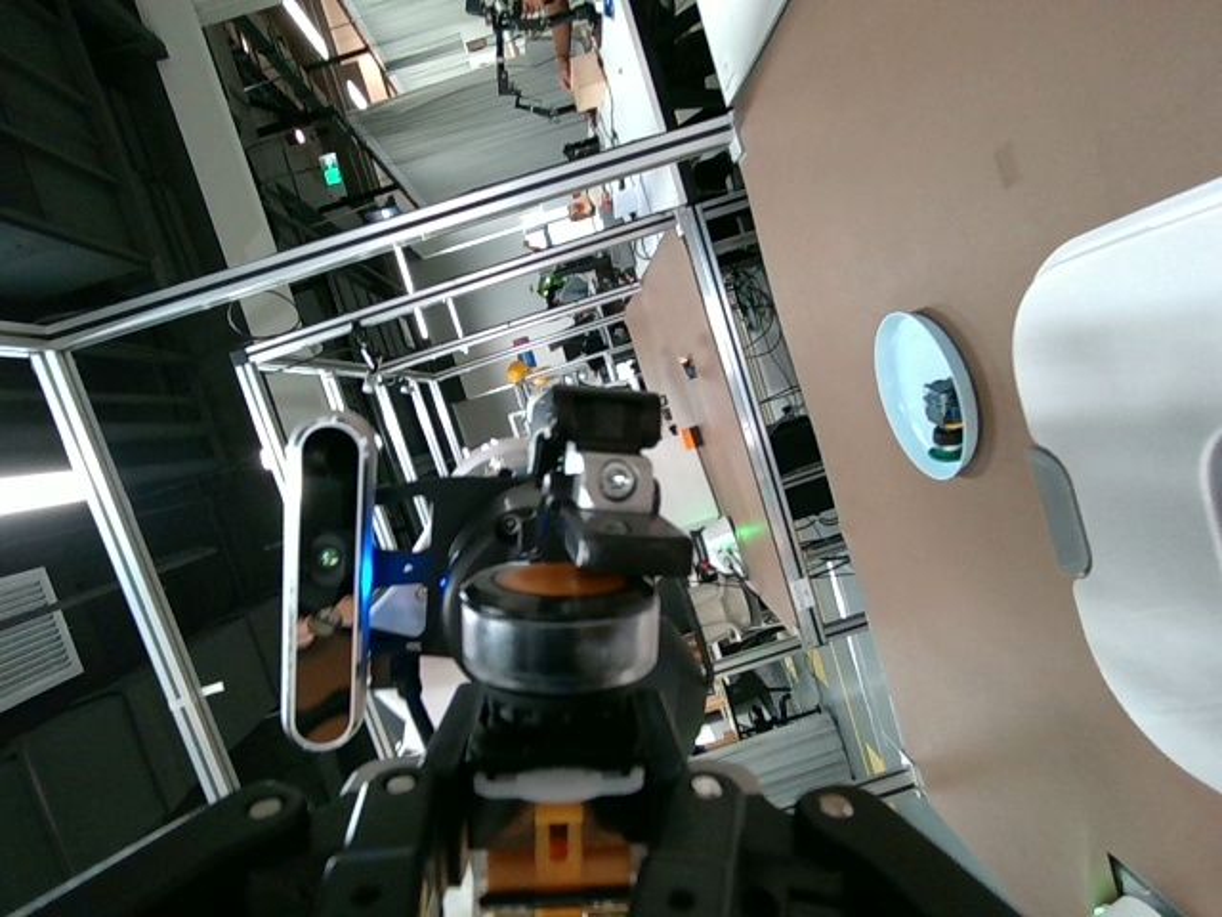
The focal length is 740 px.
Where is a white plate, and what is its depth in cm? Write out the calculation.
Position in the image: (913, 352)
Opposite edges: (900, 314), (953, 474)
Apparent span = √((953 − 900)² + (474 − 314)²) = 169 px
Physical span ≈ 17.5 cm
Distance = focal length × physical span / apparent span = 740 × 17.5 / 169 = 76.6 cm
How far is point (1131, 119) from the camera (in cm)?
43.1
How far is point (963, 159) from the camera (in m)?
0.60
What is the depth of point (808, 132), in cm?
89.6
